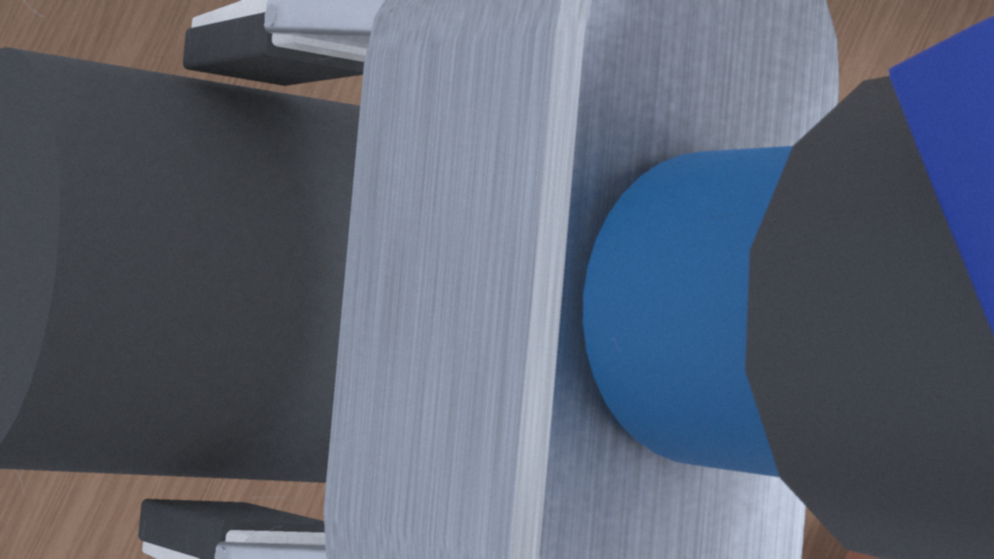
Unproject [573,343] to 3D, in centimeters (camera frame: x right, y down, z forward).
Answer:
(1.1, 0.9, 28.4)

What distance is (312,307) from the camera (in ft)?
1.354

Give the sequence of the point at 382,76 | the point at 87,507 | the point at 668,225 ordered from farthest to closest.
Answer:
the point at 87,507, the point at 382,76, the point at 668,225

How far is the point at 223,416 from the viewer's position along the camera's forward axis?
0.414 metres

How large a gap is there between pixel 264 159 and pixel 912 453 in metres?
0.221

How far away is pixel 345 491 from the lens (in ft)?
1.057

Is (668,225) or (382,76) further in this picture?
(382,76)

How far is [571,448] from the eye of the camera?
28.4cm

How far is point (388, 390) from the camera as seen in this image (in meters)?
0.314

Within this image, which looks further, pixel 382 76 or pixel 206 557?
pixel 206 557

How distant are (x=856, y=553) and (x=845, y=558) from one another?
0.015 metres

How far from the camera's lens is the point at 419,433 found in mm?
305

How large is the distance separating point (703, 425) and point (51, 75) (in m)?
0.189

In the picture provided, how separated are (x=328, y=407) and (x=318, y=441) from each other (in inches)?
0.43

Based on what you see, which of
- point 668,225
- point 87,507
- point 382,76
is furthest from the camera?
point 87,507

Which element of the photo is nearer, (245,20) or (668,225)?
(668,225)

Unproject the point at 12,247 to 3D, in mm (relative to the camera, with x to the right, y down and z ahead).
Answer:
(-98, -7, 403)

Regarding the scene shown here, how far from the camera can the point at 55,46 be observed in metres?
0.760

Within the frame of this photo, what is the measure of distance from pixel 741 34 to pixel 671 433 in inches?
2.55

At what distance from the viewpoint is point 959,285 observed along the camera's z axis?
0.691 ft

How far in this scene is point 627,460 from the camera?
29.0 centimetres

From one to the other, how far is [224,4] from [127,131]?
0.371 meters

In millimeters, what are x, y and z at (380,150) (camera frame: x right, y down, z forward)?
(-19, -21, 324)
